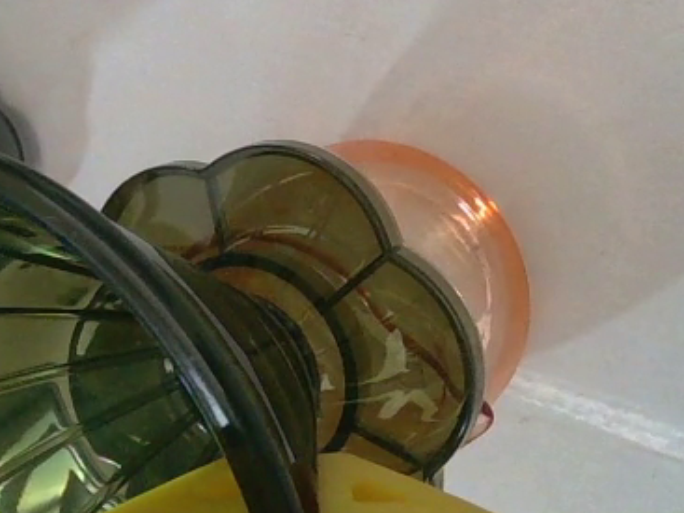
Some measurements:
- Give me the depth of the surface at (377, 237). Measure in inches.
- I'd say 5.3 in.
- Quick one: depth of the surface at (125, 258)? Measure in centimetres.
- 7.1 cm, roughly.
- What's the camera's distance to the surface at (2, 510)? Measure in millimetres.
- The camera is 131 mm from the surface at (2, 510).
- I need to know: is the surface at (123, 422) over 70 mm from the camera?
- yes
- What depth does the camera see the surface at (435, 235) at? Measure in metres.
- The camera is 0.239 m from the surface at (435, 235).
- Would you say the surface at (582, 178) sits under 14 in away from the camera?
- yes
